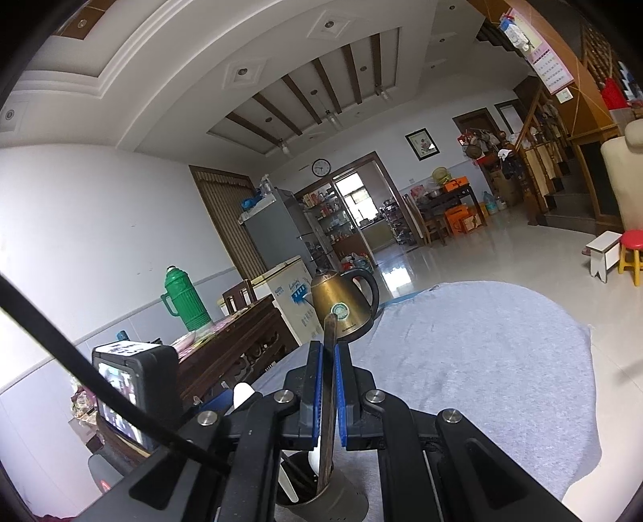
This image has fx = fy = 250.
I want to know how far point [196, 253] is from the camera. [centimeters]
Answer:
It's roughly 218 cm from the lens.
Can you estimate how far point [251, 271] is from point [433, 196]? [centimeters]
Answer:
Around 308 cm, point to point.
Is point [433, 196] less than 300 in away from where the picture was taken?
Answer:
Yes.
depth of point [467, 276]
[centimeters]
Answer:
Approximately 211 cm.
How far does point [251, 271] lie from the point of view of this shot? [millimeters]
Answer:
It's roughly 2923 mm from the lens.
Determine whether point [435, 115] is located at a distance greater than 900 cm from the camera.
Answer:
No.
